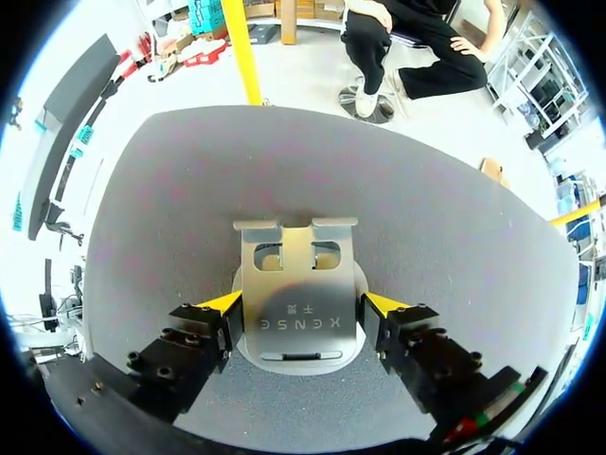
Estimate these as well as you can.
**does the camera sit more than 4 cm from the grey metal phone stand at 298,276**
Yes

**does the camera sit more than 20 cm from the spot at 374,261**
No

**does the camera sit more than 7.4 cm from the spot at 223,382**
Yes

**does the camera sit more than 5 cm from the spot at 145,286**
Yes

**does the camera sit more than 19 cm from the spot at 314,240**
No

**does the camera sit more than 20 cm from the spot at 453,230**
No

